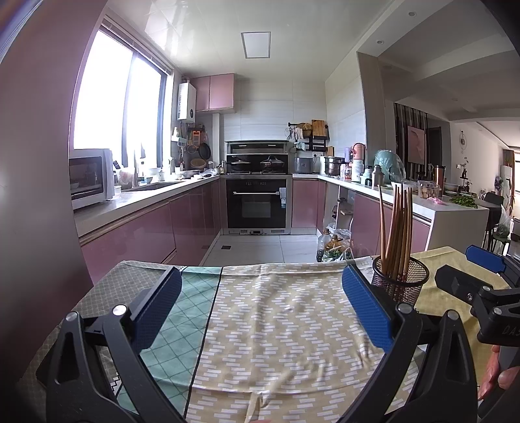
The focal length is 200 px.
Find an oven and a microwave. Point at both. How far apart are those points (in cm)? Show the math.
Oven: at (257, 205), depth: about 253.6 cm
Microwave: at (91, 177), depth: about 63.1 cm
Difference across the image: about 69.4 cm
Depth difference = 253.6 - 63.1 = 190.5 cm
Total distance = sqrt(difference across the image^2 + depth difference^2) = sqrt(69.4^2 + 190.5^2) = 202.7 cm
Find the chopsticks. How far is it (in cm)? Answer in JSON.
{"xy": [398, 225], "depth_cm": 26.2}
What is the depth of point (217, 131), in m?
2.767
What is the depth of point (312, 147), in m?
2.834
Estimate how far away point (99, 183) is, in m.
0.676
